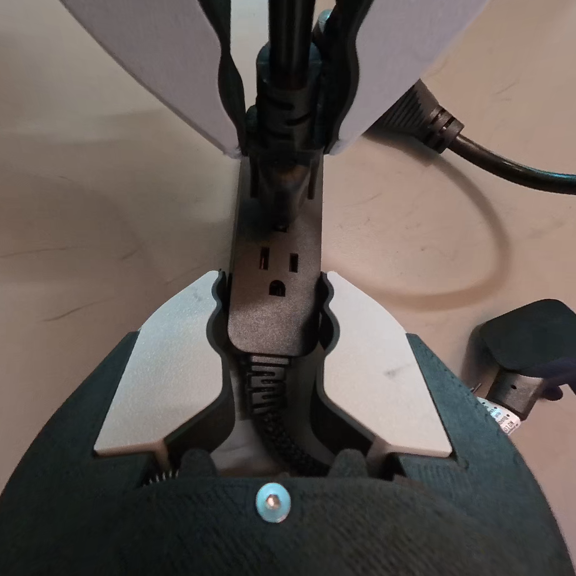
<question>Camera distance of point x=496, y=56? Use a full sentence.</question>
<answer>Measured from the camera, point x=496, y=56 is 20.9 cm away.</answer>
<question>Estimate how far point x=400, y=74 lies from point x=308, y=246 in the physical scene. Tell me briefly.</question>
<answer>Straight-line distance, point x=308, y=246 to point x=400, y=74: 7.5 cm.</answer>
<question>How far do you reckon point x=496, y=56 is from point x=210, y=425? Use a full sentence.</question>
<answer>Point x=496, y=56 and point x=210, y=425 sit about 28.0 cm from each other.</answer>
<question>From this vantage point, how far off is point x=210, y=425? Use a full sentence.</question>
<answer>Seen from the camera, point x=210, y=425 lies at a depth of 6.8 cm.</answer>
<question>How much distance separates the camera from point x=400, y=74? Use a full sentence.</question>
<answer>The z-distance from the camera to point x=400, y=74 is 6.5 cm.</answer>
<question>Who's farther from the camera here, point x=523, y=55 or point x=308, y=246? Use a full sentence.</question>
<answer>Ranking point x=523, y=55 and point x=308, y=246 by depth, the farther comes out as point x=523, y=55.</answer>
